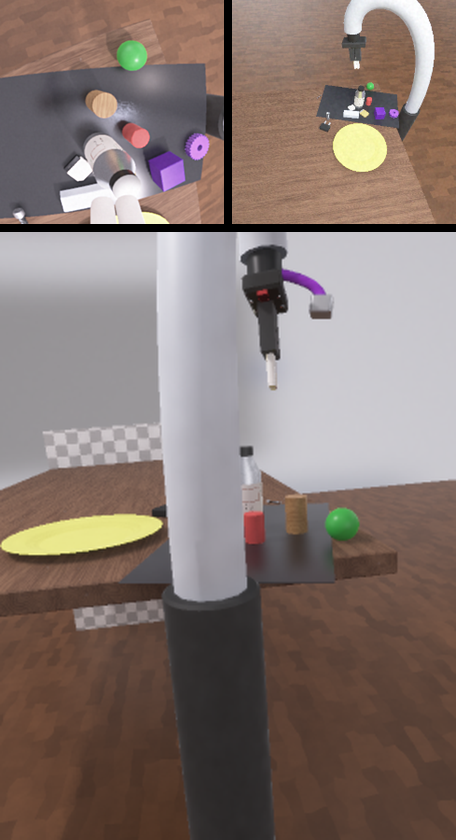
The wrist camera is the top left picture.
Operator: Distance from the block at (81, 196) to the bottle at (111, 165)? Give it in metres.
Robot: 0.119
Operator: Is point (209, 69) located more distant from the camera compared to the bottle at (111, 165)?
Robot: yes
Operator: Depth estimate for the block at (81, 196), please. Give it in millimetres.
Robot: 294
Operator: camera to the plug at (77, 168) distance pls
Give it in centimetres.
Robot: 29.9
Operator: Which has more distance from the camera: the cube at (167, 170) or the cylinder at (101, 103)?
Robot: cube
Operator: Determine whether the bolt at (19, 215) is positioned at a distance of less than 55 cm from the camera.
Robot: yes
